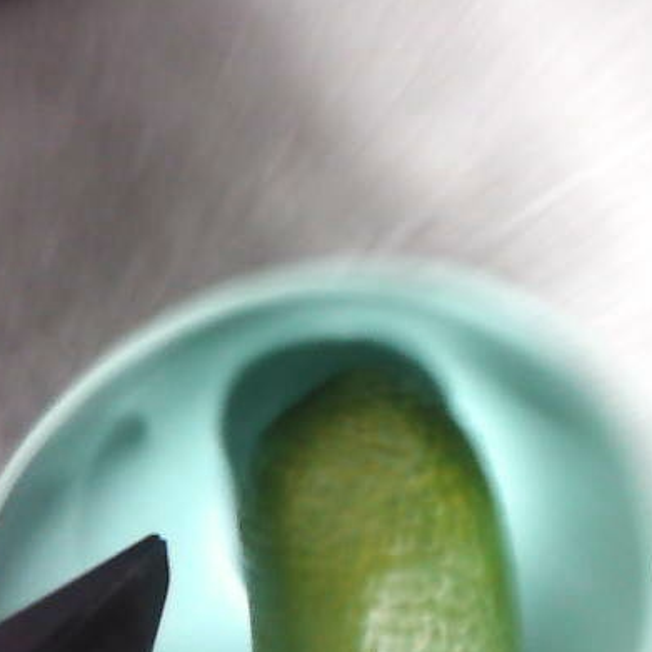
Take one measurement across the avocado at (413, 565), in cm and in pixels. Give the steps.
Real size ≈ 5.2 cm
Endpoints: (251, 578), (505, 559)
Apparent size = √((505 - 251)² + (578 - 559)²) = 255 px
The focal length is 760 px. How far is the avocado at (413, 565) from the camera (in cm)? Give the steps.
Depth = focal length × real size / apparent size = 760 × 5.2 / 255 = 15.5 cm
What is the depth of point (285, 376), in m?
0.17
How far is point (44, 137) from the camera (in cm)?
15.5
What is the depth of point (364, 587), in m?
0.14
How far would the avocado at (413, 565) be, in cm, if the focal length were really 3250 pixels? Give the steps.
Depth = focal length × real size / apparent size = 3250 × 5.2 / 255 = 66.3 cm
